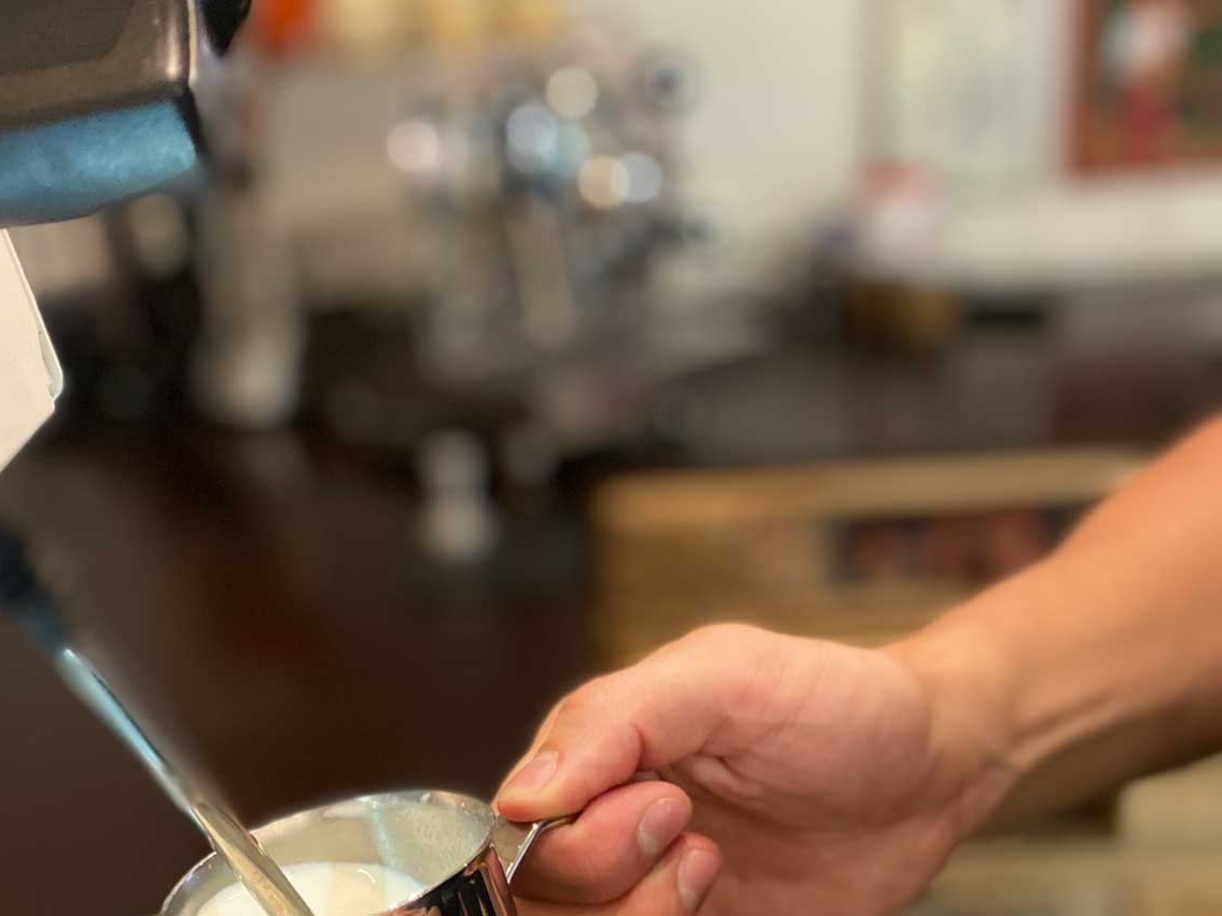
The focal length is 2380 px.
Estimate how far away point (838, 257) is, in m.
1.562
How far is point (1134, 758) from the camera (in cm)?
75.6
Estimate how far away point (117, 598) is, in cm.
126.5
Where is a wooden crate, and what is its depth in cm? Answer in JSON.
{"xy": [827, 542], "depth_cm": 112.2}
